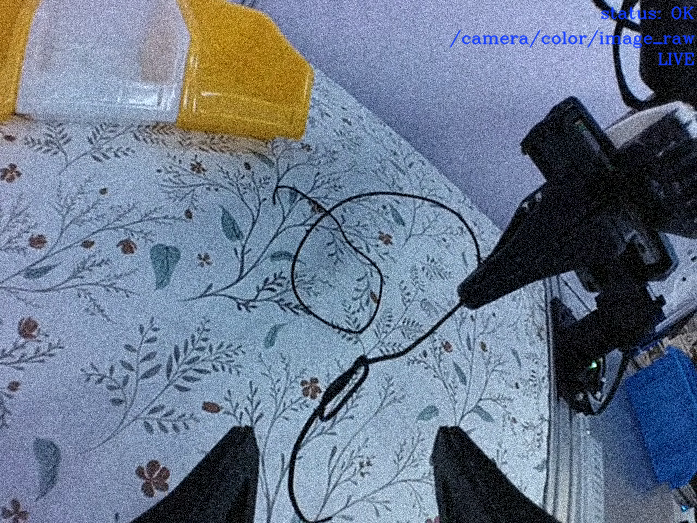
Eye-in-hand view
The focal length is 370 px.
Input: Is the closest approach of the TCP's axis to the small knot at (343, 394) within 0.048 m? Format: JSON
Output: {"answer": false}
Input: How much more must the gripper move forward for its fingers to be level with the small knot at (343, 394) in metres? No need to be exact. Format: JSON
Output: {"answer_m": 0.10}
